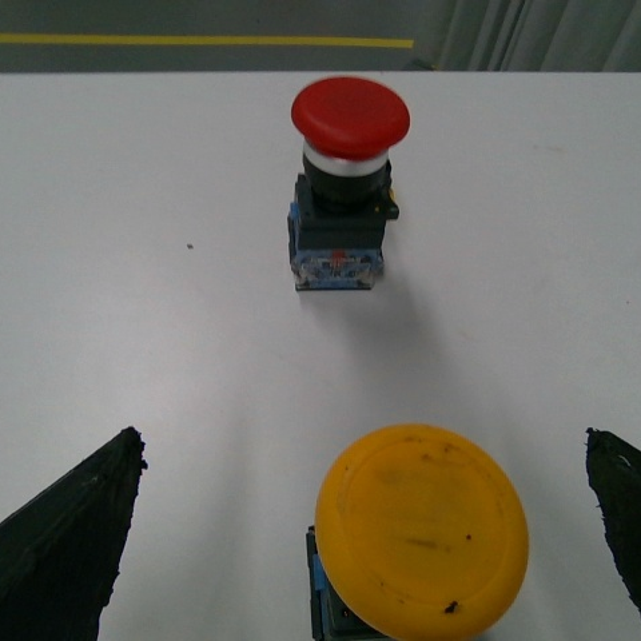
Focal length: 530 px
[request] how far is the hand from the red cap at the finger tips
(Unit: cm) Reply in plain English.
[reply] Around 10 cm, I'd say.
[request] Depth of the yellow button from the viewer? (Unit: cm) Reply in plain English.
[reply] Around 9 cm.
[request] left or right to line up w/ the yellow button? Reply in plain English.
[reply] Looks like right.
